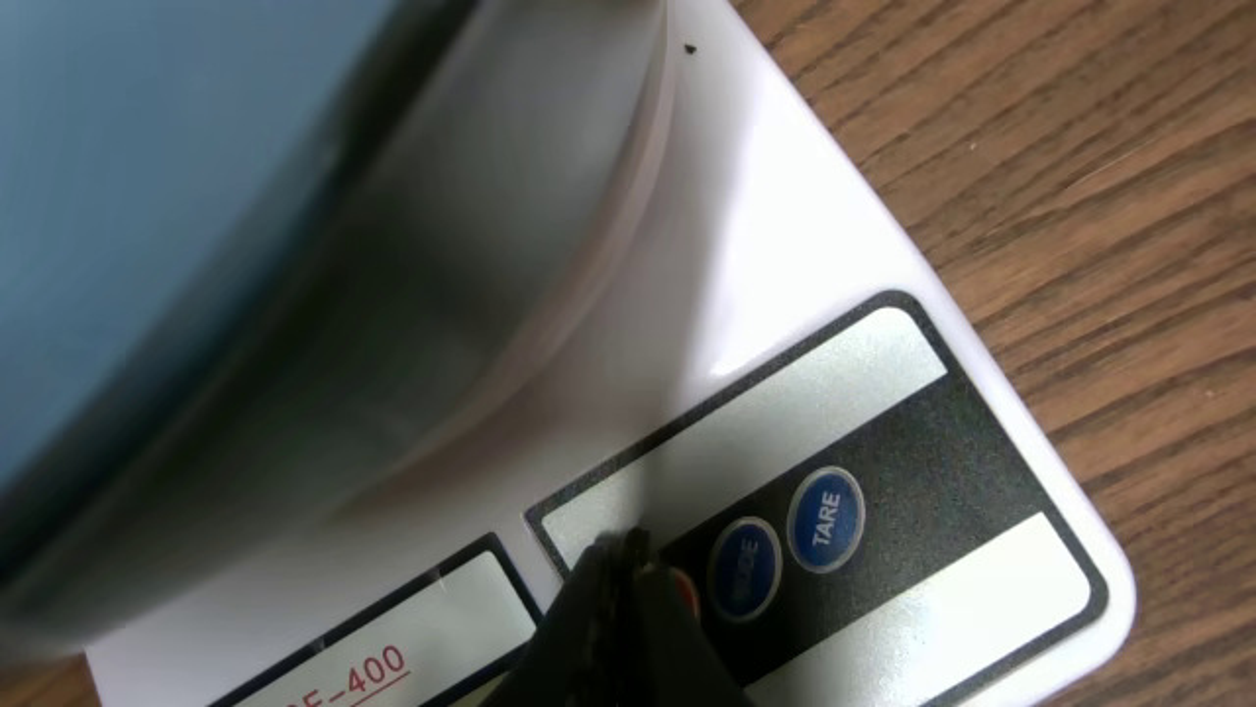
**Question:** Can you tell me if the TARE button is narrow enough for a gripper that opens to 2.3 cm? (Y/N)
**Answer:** Y

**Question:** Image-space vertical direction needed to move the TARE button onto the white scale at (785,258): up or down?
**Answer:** Up

